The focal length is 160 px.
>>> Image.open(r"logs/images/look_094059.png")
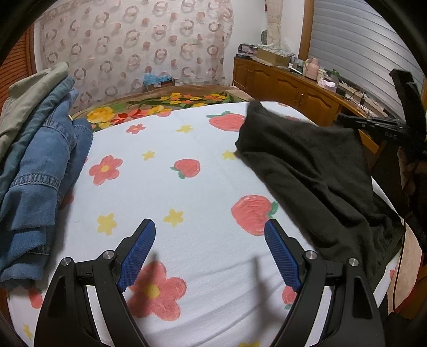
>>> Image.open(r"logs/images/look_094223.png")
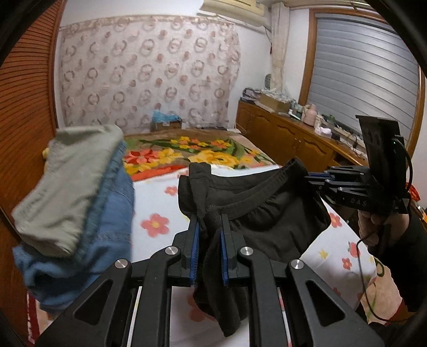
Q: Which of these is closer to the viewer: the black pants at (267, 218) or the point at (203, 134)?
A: black pants at (267, 218)
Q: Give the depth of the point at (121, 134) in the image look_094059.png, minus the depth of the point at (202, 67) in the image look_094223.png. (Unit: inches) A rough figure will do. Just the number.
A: -54
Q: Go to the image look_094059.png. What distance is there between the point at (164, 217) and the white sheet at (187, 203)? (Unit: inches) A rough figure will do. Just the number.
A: 1
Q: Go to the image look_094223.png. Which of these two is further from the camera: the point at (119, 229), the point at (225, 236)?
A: point at (119, 229)
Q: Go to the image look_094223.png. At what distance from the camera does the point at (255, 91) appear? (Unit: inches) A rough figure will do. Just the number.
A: 70
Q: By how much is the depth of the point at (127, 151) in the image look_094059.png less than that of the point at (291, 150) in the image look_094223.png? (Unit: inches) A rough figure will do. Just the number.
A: 49
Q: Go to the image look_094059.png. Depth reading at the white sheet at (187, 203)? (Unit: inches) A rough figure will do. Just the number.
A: 7
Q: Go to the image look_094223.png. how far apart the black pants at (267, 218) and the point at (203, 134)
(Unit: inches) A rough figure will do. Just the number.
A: 51
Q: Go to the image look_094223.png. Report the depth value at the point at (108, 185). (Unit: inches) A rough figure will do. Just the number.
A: 7
